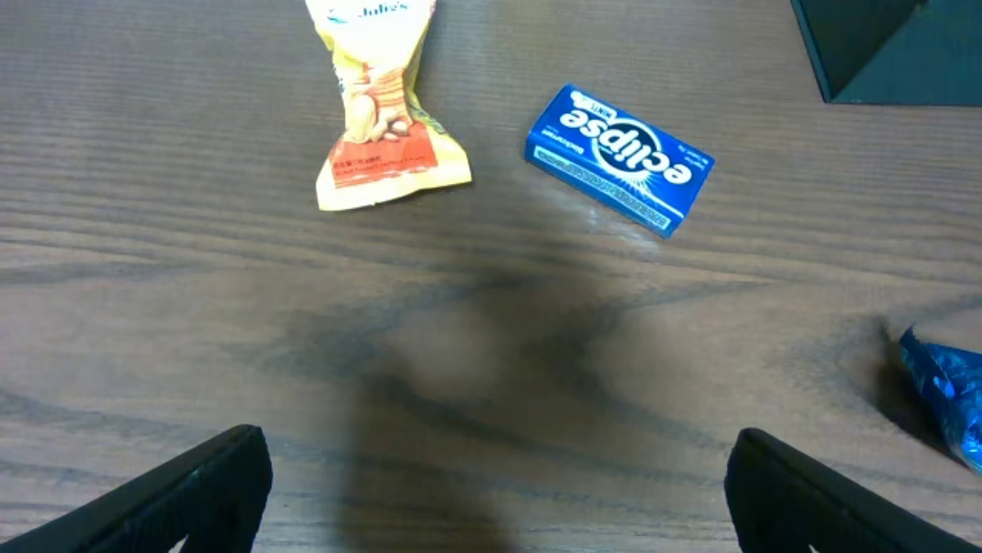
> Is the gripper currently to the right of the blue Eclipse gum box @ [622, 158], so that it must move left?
No.
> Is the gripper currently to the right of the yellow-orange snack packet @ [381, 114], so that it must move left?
Yes.
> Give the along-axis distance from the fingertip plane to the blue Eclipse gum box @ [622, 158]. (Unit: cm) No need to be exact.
~14 centimetres.
